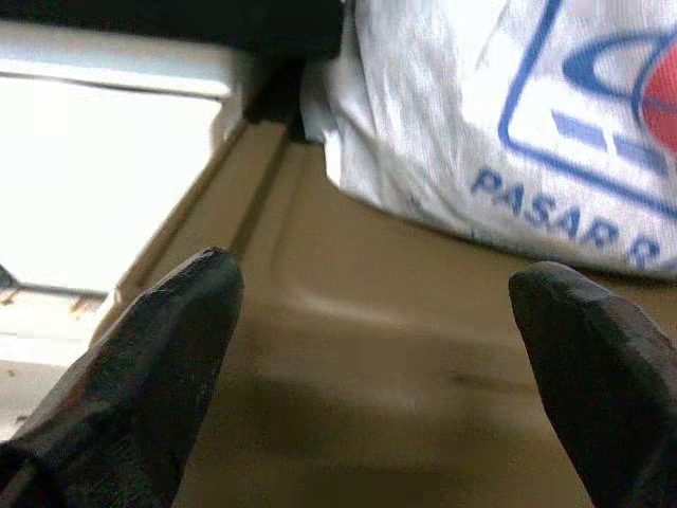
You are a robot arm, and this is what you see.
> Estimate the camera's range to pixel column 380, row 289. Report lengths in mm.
Roughly 174 millimeters from the viewpoint.
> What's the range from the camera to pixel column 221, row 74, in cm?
23.1 centimeters.
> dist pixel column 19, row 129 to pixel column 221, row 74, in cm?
Roughly 10.8 centimeters in a straight line.
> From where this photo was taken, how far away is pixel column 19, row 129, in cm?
I'd estimate 21.9 centimeters.
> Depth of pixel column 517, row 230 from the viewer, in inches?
It's roughly 8.0 inches from the lens.
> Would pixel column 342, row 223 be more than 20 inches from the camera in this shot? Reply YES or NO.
NO
